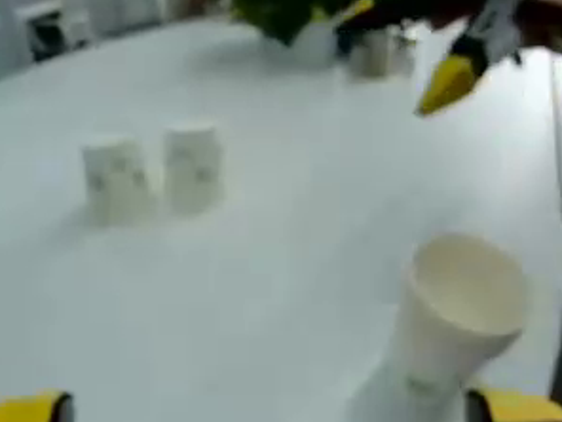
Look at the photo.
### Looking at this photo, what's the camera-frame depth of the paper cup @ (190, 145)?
Looks like 367 millimetres.

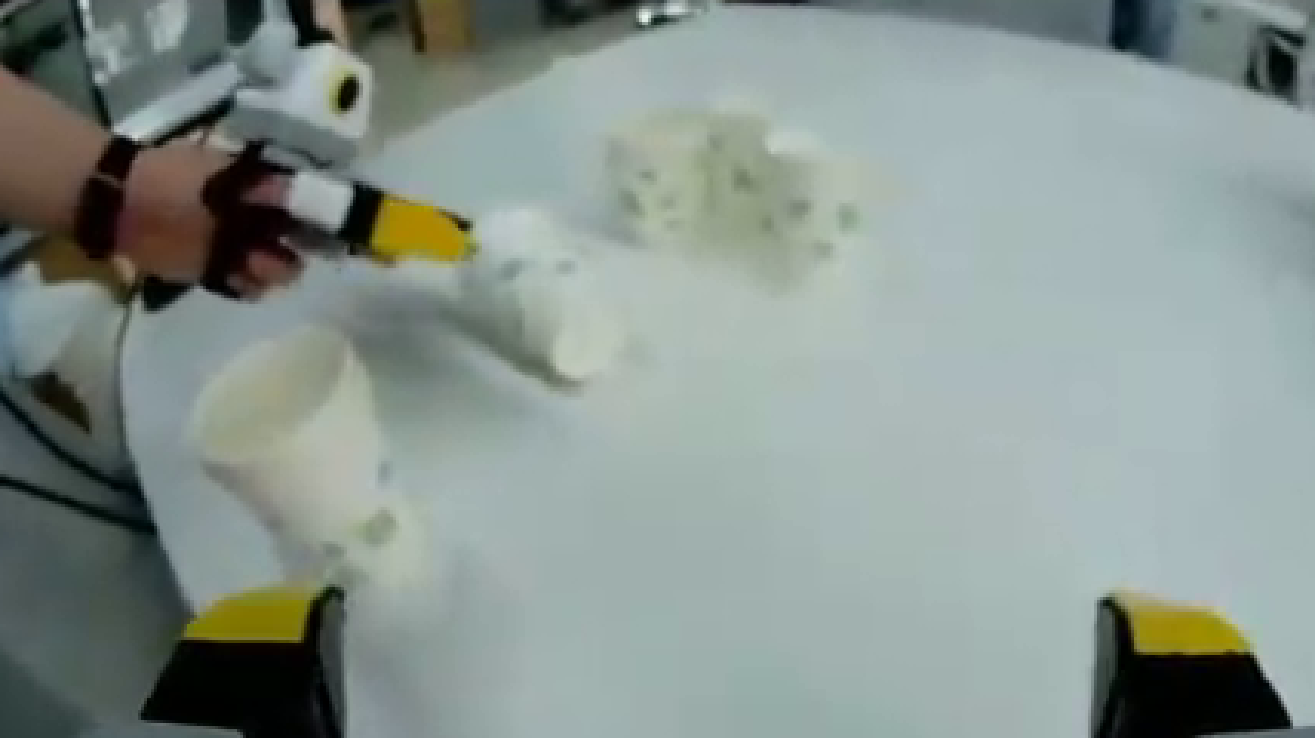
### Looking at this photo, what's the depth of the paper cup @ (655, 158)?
Looks like 399 millimetres.

